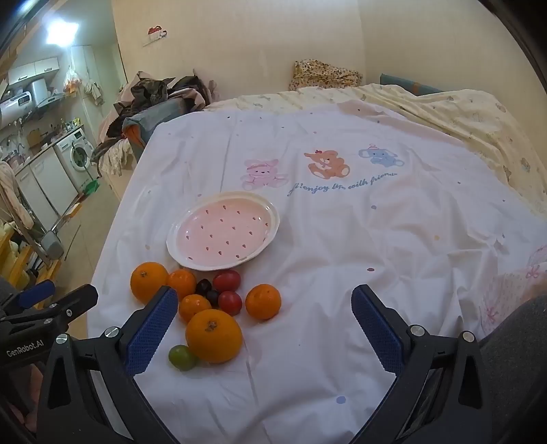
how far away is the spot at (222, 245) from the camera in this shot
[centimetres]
35.2
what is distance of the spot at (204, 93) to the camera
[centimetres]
118.9
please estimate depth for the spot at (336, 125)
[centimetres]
67.9
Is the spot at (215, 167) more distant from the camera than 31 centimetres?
yes
